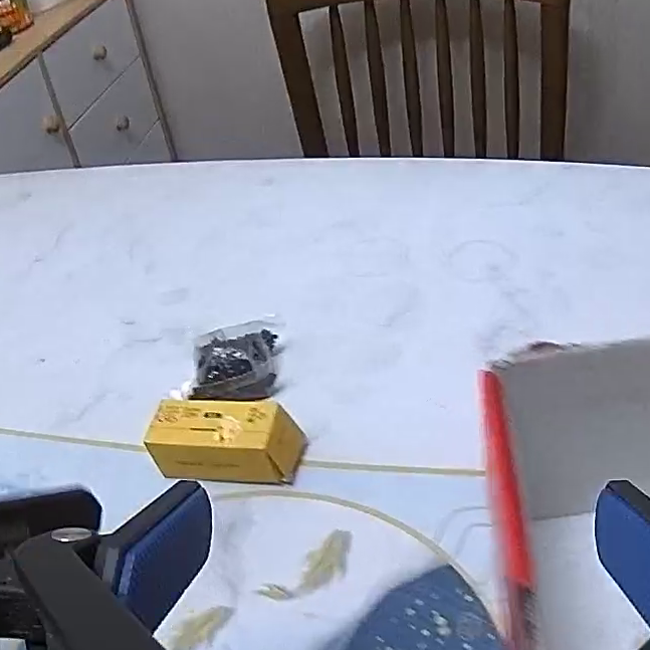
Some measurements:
Say the depth of the yellow block located at <197, 439>. Looks like 0.366 m.
I'm about to grab the yellow block located at <197, 439>. How wide is it? I'd estimate 0.041 m.
What's the span of the yellow block located at <197, 439> along its longest direction? Around 0.085 m long.
